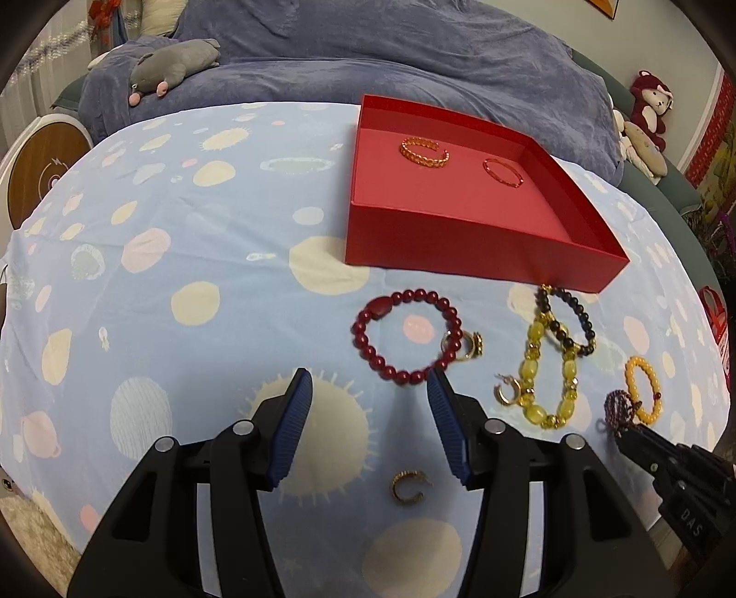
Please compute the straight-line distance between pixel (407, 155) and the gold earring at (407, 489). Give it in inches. 11.7 inches
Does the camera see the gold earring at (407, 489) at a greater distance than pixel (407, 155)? no
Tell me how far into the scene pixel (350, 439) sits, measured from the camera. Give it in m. 0.123 metres
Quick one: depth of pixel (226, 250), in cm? 17.7 centimetres
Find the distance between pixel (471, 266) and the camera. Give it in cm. 18.1 centimetres
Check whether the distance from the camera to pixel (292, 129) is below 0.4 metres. yes
